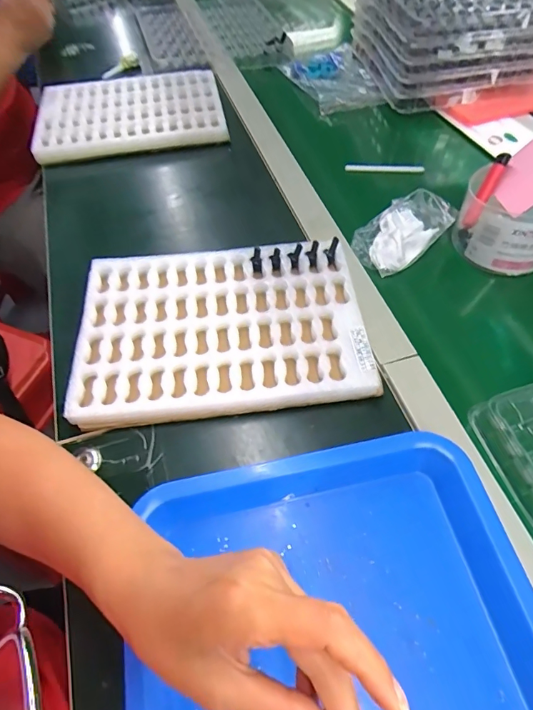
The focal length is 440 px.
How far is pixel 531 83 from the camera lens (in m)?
0.677

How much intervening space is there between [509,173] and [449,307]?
185 millimetres

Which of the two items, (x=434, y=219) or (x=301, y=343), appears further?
(x=434, y=219)

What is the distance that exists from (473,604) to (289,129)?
3.169ft

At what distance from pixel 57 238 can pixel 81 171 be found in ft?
0.347

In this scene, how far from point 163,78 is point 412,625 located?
0.781 m

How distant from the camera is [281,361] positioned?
405 millimetres

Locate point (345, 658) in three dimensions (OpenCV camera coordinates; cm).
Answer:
(3.2, 12.4, 18.0)

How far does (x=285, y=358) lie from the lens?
16.32 inches

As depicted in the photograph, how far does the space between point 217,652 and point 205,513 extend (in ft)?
0.455

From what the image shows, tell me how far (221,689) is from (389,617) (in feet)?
0.507

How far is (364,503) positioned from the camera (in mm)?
349

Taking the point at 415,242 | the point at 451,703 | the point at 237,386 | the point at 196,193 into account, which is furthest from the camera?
the point at 196,193

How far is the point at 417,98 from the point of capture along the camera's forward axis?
648 millimetres

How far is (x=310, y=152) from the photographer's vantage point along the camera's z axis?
108.4 centimetres

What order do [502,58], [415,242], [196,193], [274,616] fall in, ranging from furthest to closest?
[502,58]
[196,193]
[415,242]
[274,616]

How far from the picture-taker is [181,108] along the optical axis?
65.2cm

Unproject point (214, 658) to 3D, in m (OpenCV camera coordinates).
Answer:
(-0.023, 0.135, 0.197)

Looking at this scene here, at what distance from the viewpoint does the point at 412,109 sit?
66.5 cm

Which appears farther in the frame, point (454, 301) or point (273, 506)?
point (454, 301)

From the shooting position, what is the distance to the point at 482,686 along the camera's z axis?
0.283 meters

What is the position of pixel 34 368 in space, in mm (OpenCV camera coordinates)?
(-388, 23, 741)

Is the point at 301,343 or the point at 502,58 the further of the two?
the point at 502,58
